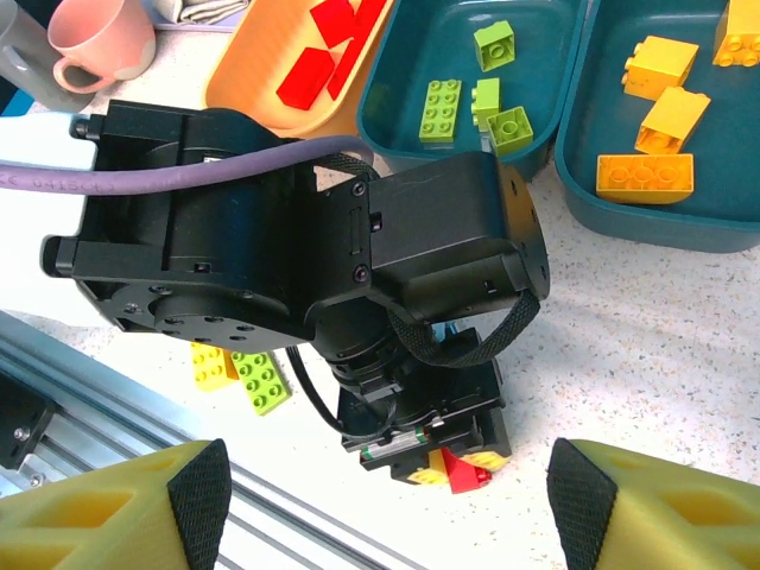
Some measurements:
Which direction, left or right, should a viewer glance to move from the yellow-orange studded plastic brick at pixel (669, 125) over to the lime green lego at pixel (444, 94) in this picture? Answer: Left
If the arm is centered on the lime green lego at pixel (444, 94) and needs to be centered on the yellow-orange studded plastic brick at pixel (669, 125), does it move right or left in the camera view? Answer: Right
